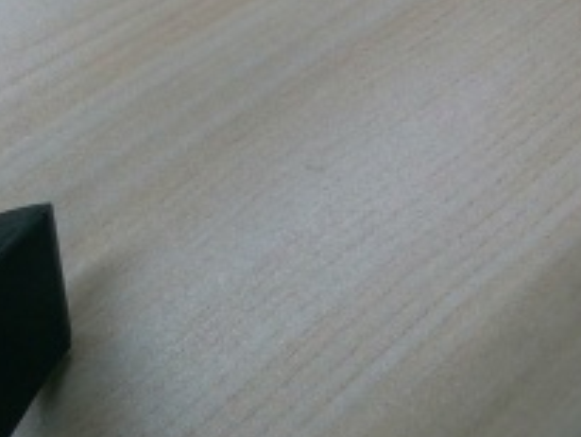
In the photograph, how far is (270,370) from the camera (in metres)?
0.099

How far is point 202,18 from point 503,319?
0.274 feet

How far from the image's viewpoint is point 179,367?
10.0 centimetres

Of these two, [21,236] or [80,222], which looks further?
[80,222]

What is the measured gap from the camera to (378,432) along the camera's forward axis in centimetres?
9.5

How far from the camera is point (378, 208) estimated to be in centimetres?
11.0

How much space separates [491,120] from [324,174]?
0.034 m

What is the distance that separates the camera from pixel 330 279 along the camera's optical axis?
10.5cm

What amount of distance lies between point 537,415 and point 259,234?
0.174ft

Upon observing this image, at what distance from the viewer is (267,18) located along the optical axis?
0.417 ft

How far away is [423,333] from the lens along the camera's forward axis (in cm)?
10.1

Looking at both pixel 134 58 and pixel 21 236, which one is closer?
pixel 21 236

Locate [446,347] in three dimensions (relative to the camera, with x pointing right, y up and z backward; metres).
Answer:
(0.025, -0.021, -0.100)

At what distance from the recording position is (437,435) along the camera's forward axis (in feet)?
0.310

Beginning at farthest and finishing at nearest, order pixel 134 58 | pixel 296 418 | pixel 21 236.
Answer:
pixel 134 58
pixel 296 418
pixel 21 236

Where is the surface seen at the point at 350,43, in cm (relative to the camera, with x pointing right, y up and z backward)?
(1.2, 3.6, -12.4)

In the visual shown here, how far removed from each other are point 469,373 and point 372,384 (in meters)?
0.015

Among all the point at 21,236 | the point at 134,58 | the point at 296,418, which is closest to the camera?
the point at 21,236

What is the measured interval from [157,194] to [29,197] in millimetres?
23

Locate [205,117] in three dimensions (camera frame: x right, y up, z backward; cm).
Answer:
(-1.6, 1.9, -11.8)

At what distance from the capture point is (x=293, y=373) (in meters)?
0.099

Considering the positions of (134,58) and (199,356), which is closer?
(199,356)

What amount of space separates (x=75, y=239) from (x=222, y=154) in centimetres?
3.0
